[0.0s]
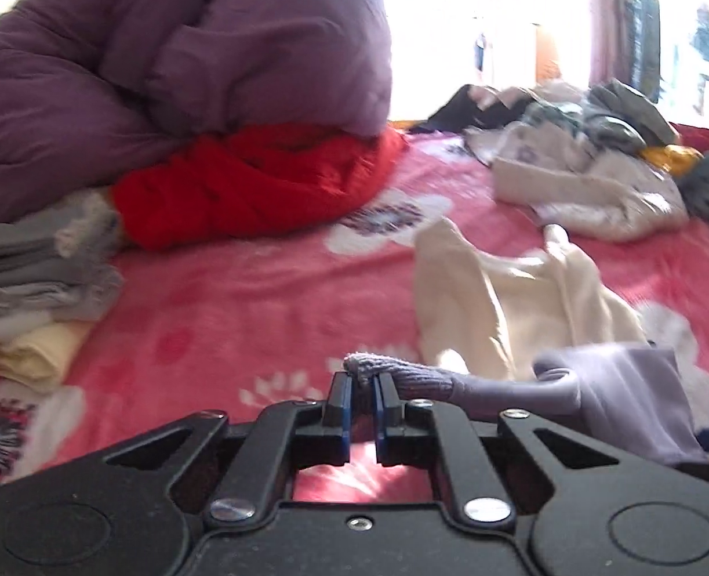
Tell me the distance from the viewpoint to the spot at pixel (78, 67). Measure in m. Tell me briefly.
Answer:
That's 0.525 metres.
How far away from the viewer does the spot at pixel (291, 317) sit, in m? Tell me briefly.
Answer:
It's 0.421 metres away.
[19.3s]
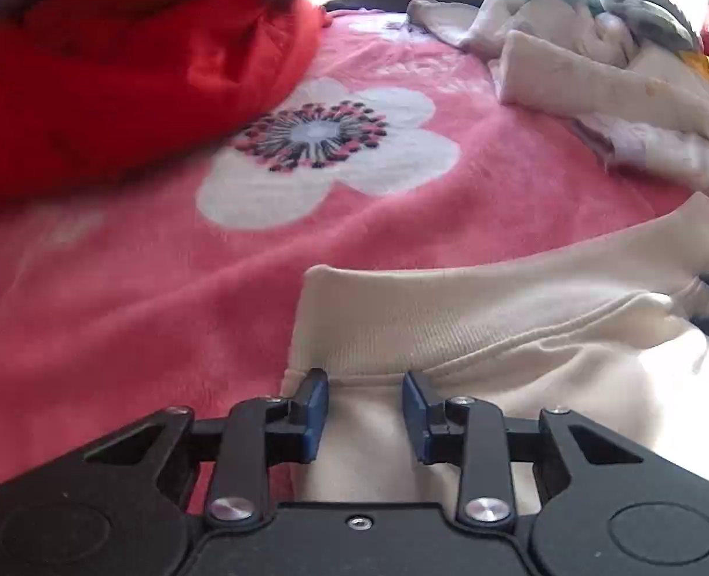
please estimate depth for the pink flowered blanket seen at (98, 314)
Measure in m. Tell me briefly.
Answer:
I'd say 0.166 metres.
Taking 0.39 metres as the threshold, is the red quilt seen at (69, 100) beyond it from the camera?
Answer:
nope
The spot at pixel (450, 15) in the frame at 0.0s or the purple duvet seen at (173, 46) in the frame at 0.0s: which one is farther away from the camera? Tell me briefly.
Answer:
the spot at pixel (450, 15) in the frame at 0.0s
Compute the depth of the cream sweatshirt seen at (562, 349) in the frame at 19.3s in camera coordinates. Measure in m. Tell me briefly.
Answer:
About 0.145 metres.
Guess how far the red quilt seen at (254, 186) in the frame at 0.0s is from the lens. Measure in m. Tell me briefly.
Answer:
0.572 metres from the camera.
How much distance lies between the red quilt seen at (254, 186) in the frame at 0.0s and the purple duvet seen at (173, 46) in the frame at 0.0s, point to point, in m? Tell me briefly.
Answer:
Looks like 0.268 metres.
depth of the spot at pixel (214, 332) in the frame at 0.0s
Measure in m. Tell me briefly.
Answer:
0.409 metres or so.
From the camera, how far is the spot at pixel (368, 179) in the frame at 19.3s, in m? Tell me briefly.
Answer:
Estimated at 0.255 metres.
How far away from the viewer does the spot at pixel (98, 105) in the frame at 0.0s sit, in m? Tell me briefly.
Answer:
About 0.531 metres.
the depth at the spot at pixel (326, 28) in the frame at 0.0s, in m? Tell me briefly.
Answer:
The camera is 0.529 metres from the spot at pixel (326, 28) in the frame at 0.0s.
